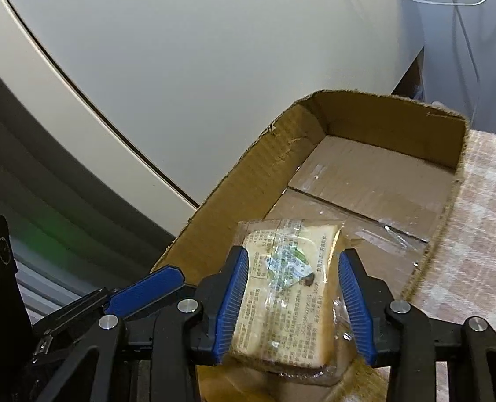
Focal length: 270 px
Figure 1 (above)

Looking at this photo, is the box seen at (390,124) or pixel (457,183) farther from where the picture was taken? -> box seen at (390,124)
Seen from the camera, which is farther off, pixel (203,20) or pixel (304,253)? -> pixel (203,20)
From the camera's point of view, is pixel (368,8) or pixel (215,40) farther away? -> pixel (368,8)
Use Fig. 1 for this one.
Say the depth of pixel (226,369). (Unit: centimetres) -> 19.6
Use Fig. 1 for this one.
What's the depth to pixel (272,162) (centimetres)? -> 26.3
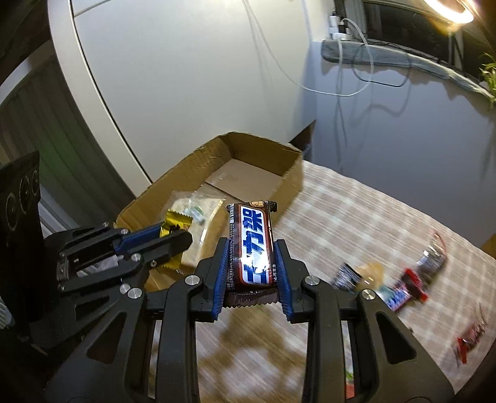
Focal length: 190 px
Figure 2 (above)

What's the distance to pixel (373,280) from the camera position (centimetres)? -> 16.3
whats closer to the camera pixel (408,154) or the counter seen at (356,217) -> counter seen at (356,217)
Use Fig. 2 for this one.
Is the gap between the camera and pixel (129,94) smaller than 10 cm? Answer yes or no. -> No
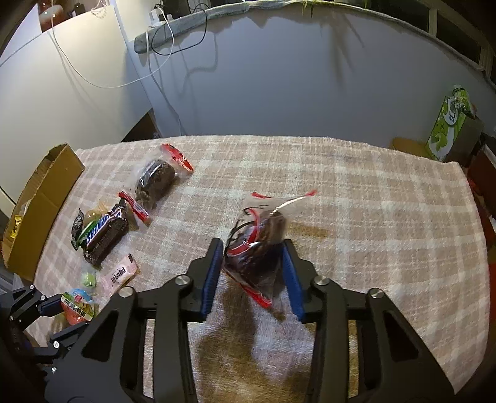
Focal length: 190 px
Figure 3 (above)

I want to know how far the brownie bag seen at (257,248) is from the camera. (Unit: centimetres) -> 10.2
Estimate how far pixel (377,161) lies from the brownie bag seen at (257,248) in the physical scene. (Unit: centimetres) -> 16.5
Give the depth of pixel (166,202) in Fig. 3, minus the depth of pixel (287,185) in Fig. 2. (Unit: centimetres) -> -5.5
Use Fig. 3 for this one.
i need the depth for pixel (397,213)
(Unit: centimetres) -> 13.4
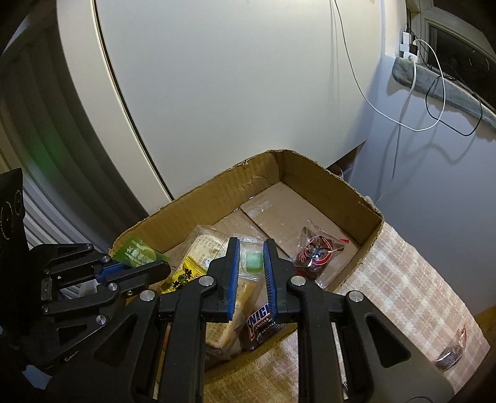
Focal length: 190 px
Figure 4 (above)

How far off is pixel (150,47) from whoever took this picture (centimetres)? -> 12.9
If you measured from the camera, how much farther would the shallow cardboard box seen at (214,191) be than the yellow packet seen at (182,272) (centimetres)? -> 7.8
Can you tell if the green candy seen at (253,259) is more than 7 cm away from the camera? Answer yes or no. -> Yes
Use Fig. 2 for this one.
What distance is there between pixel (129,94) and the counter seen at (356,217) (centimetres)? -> 38.6
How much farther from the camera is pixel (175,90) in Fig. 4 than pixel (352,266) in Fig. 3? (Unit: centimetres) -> 5.9
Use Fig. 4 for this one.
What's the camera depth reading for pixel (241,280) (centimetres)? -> 16.5
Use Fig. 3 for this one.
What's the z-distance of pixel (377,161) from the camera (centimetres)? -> 17.1
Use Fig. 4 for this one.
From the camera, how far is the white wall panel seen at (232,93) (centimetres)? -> 22.2
